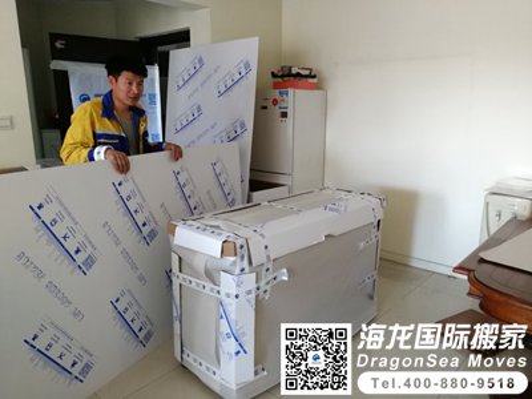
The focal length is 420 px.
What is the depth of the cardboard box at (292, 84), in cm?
403.0
